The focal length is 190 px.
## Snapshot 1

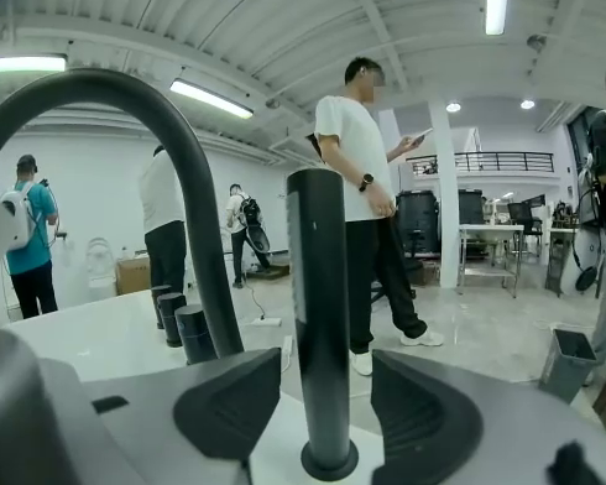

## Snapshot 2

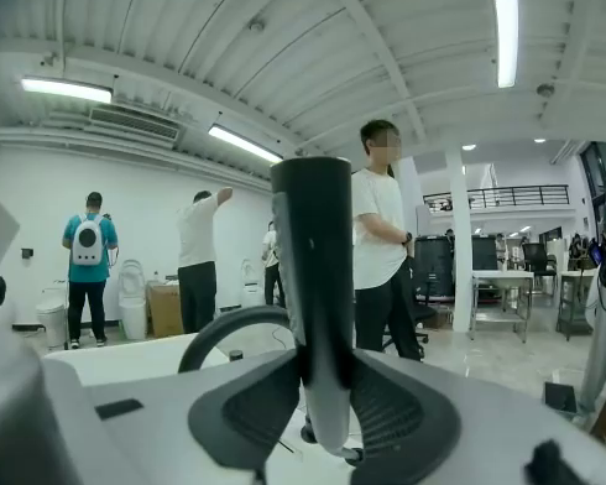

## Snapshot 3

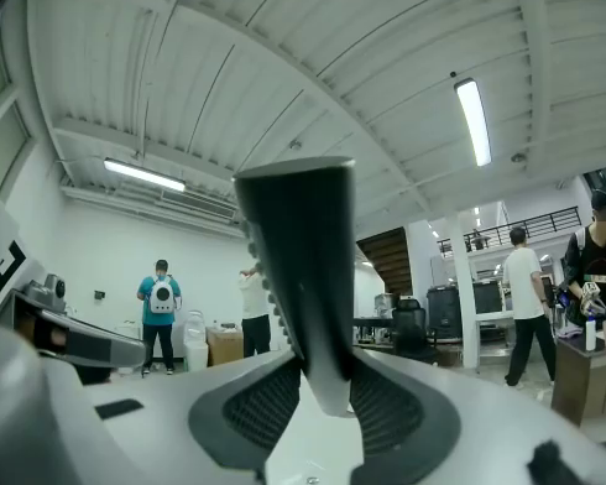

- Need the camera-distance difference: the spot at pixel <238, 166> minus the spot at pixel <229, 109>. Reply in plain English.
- Taking the spot at pixel <229, 109> as the reference, the spot at pixel <238, 166> is farther away by 0.85 m.
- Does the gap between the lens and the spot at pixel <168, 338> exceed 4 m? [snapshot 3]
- No.
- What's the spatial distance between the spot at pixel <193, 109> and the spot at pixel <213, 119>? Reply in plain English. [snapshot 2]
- The estimated distance from the spot at pixel <213, 119> to the spot at pixel <193, 109> is 0.31 m.
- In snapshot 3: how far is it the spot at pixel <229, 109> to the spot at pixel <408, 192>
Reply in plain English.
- The estimated distance from the spot at pixel <408, 192> to the spot at pixel <229, 109> is 2.90 m.
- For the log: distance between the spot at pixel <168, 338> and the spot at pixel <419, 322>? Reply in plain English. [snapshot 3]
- The direct distance between the spot at pixel <168, 338> and the spot at pixel <419, 322> works out to 3.78 m.
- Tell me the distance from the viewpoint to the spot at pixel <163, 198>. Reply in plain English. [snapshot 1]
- Relative to the camera, the spot at pixel <163, 198> sits at a depth of 1.43 m.
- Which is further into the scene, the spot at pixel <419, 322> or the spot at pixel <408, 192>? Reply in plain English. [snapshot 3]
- Of the spot at pixel <419, 322> and the spot at pixel <408, 192>, the one with the larger depth is the spot at pixel <408, 192>.
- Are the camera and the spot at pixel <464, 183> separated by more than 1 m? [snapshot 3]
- Yes.
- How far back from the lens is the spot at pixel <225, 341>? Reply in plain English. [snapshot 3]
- The spot at pixel <225, 341> appears at a camera distance of 2.71 m.
